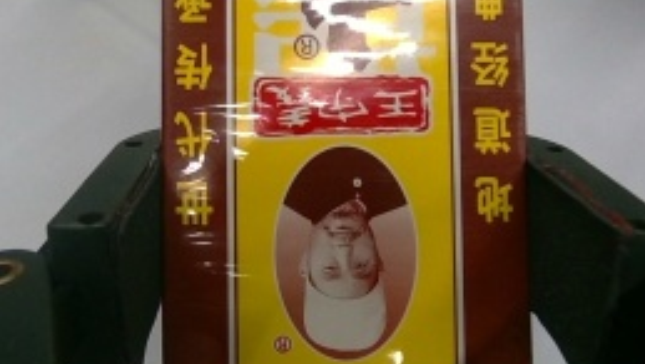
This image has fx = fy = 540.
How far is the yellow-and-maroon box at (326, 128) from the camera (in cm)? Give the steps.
Real size ≈ 5.2 cm
Opposite edges: (163, 133), (522, 124)
Size in pixels = √((522 − 163)² + (133 − 124)²) = 359 px
Depth = focal length × real size ÷ size in pixels = 540 × 5.2 ÷ 359 = 7.8 cm
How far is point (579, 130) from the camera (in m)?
0.197
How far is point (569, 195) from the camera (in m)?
0.070
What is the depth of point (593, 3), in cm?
23.5
